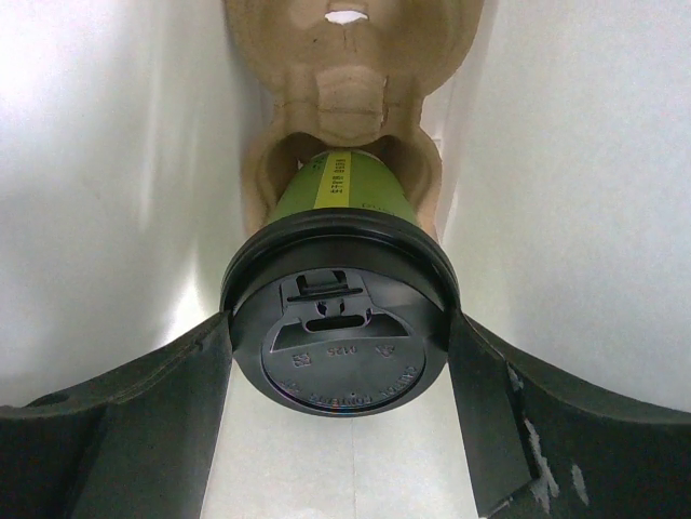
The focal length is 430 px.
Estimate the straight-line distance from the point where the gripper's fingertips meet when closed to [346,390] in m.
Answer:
0.030

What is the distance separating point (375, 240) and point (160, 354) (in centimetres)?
7.1

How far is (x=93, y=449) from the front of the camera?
0.063 metres

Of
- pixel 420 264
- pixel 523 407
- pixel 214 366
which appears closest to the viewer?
pixel 523 407

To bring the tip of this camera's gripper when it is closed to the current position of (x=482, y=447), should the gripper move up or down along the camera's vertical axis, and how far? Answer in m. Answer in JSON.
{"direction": "down", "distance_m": 0.028}

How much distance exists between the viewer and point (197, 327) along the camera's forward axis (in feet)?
0.409

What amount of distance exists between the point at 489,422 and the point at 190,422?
73 millimetres

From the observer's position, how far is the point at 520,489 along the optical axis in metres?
0.084

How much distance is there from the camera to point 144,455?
80mm

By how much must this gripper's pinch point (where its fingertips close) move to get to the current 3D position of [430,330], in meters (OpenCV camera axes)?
(0.029, 0.003, -0.008)

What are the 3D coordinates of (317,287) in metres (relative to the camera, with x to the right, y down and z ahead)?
(-0.009, 0.007, 0.135)

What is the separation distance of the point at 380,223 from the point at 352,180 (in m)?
0.049

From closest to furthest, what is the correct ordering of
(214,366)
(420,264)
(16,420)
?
(16,420), (214,366), (420,264)

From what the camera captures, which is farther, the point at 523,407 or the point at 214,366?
the point at 214,366

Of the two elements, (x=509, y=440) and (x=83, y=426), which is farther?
(x=509, y=440)

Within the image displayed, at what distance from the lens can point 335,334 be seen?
142mm

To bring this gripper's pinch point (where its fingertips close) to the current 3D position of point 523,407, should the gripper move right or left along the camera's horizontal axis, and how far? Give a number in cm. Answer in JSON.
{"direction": "right", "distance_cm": 3.7}

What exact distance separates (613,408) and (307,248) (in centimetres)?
9.1

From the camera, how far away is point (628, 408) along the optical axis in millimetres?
68

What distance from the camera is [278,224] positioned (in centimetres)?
13.9

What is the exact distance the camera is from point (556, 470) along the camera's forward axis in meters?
0.070

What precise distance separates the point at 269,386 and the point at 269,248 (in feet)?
0.169

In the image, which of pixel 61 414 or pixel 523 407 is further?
pixel 523 407

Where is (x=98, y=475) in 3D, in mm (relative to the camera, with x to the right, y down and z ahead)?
(-38, 33, 65)

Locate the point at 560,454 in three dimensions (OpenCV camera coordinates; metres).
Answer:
(0.035, 0.031, 0.069)

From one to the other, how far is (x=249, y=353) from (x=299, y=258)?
39mm

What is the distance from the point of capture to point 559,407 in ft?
0.228
